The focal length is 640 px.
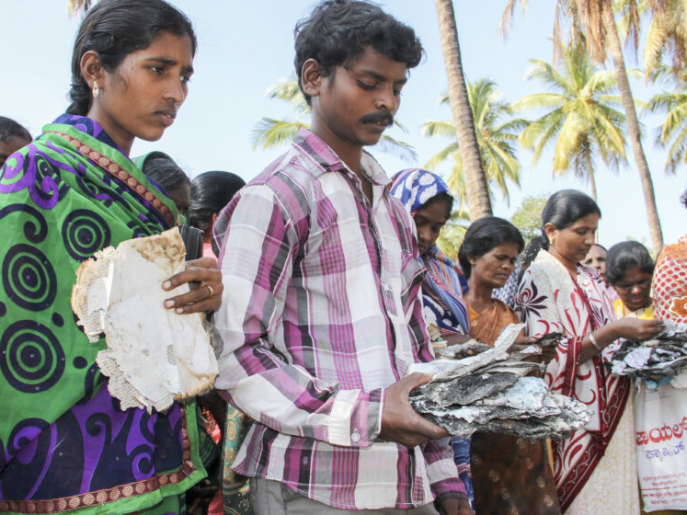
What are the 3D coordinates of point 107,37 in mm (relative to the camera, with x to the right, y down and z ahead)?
(-653, -609, 1731)

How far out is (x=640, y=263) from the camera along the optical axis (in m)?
5.34

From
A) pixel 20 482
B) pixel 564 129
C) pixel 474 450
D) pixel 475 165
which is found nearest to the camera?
pixel 20 482

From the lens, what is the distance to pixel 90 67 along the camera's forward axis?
176 cm

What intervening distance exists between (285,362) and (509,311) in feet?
8.35

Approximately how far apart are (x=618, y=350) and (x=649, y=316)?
1.87 metres

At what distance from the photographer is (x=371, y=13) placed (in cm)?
187

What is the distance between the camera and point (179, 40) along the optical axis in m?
1.80

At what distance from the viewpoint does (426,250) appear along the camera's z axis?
3408mm

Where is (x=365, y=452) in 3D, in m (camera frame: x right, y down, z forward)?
(0.05, 0.46, 1.51)

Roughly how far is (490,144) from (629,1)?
38.1 feet

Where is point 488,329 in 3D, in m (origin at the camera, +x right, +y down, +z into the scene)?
(0.80, 0.40, 3.57)

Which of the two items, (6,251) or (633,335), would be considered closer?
(6,251)

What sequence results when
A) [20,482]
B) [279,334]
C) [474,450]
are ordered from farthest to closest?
[474,450]
[279,334]
[20,482]

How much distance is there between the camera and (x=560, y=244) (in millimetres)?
3979

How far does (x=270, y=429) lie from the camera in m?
1.55

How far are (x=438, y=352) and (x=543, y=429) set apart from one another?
0.96 meters

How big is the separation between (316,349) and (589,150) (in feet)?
95.6

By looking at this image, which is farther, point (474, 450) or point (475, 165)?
point (475, 165)

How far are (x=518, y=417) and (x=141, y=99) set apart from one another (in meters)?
1.25

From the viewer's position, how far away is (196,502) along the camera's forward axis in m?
2.50

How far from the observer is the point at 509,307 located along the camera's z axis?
12.8ft

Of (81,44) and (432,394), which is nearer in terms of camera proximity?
(432,394)
